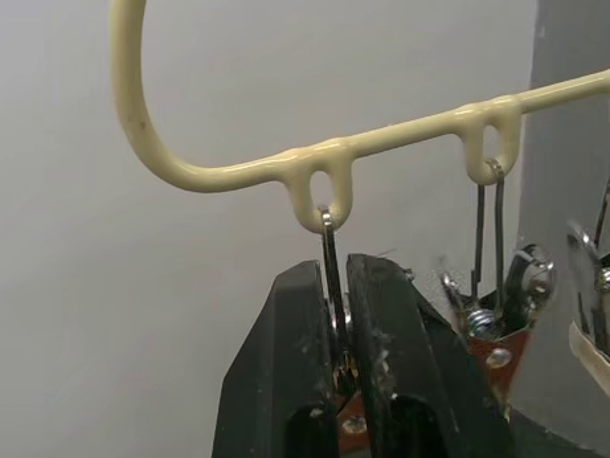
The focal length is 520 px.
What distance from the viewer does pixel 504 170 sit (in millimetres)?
153

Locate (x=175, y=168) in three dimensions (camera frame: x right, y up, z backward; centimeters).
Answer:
(-2.7, 1.3, -10.9)

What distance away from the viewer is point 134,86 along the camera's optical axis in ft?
0.331

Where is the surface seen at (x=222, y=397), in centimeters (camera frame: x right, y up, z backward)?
(-1.1, -2.3, -7.0)

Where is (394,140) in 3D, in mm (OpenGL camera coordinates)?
(22, 22, -129)

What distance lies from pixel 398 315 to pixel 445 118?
0.075 m

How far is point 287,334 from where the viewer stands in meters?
0.076

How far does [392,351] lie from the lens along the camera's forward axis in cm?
7.1

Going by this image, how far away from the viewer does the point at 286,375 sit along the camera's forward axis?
69mm

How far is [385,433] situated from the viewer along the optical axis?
67 millimetres

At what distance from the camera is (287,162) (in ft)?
0.387

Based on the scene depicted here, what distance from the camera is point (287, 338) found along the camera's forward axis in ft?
0.247

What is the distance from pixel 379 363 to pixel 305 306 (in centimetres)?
1.6

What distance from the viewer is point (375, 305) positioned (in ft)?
0.265
